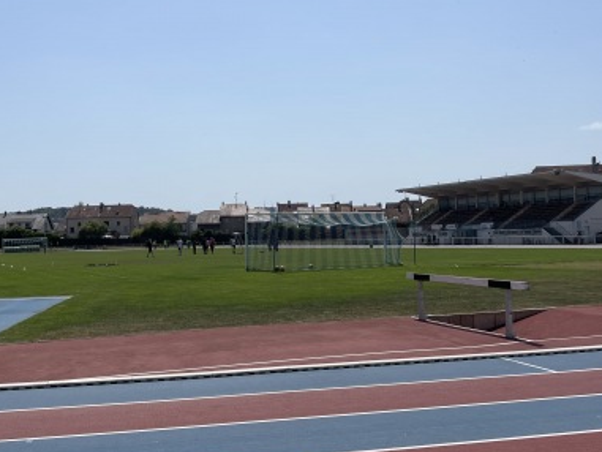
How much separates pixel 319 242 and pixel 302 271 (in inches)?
623

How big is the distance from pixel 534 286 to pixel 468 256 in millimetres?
27033

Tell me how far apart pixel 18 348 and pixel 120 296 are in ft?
32.7

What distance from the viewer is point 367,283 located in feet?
88.0

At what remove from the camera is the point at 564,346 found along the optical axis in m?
12.9

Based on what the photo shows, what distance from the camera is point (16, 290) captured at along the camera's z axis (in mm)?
28271

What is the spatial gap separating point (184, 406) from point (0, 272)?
1423 inches

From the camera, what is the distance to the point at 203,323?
16.4 metres

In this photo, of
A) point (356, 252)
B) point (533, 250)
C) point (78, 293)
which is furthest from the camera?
point (533, 250)

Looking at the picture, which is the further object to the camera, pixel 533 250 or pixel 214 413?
pixel 533 250

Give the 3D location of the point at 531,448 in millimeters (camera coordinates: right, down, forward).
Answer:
(2242, 2163, 7423)

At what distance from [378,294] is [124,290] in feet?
31.5

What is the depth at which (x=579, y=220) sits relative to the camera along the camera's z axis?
77176 millimetres

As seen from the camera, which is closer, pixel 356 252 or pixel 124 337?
pixel 124 337

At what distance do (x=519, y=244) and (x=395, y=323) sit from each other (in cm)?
6283

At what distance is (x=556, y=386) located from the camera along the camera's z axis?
1007cm

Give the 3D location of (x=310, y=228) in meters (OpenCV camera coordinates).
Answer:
(0.53, 0.14, 43.36)

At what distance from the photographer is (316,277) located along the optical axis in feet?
104

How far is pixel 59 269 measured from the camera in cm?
4430

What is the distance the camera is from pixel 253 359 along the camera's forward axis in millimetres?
12060

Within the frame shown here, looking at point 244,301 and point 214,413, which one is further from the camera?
point 244,301

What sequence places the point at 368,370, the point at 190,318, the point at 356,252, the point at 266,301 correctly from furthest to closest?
the point at 356,252 → the point at 266,301 → the point at 190,318 → the point at 368,370

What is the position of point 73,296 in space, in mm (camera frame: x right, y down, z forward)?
(-7539, 2332, 24512)
